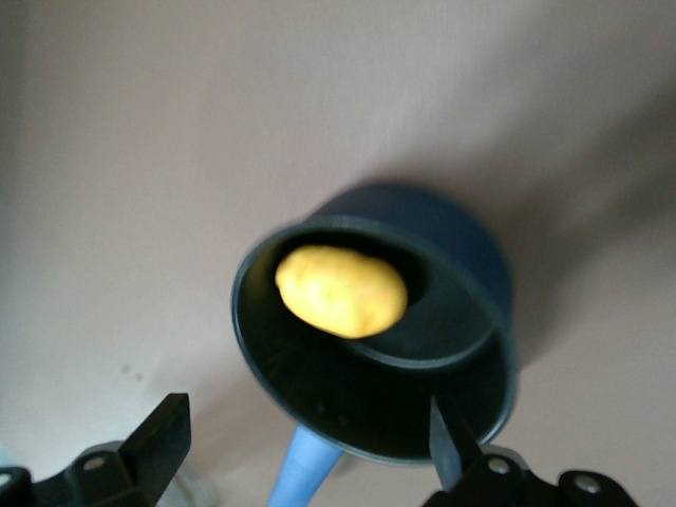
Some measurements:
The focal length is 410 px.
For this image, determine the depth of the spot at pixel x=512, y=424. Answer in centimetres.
31.6 cm from the camera.
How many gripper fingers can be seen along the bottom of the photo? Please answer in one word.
Two
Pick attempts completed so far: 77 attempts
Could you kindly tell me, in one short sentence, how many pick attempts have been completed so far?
So far, 77 attempts have been completed.
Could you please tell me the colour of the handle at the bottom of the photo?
Light blue
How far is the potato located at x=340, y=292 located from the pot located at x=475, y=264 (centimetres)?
My estimate is 7.5 cm.
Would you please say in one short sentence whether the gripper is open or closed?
The gripper is open.
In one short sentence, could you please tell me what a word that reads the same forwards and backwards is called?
It is called a palindrome.
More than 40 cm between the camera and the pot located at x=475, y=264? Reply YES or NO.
NO
